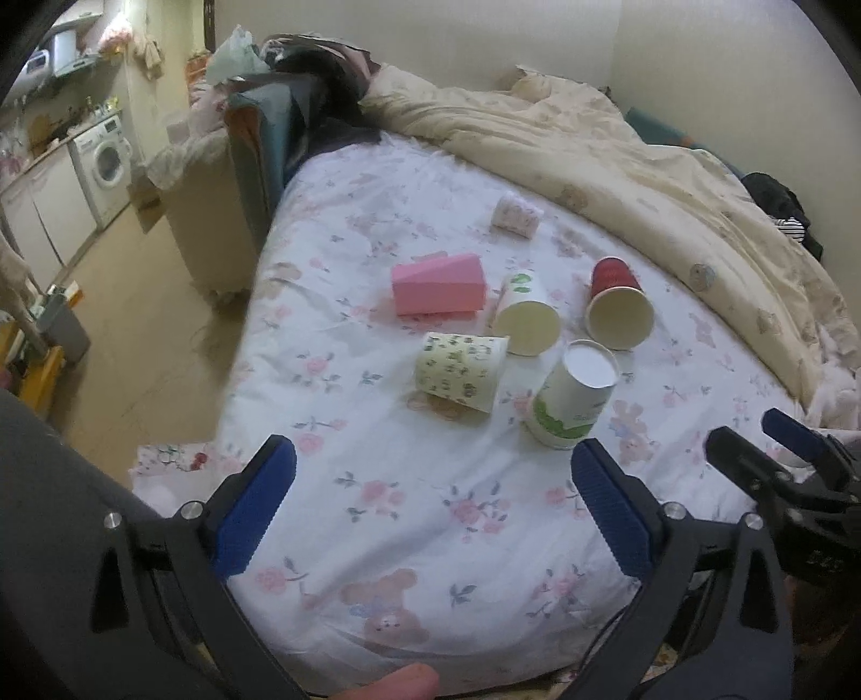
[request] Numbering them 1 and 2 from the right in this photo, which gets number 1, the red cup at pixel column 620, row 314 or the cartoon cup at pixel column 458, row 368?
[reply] the red cup
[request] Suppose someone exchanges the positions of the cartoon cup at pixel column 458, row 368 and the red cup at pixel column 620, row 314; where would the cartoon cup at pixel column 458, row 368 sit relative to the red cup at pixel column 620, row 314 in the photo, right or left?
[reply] right
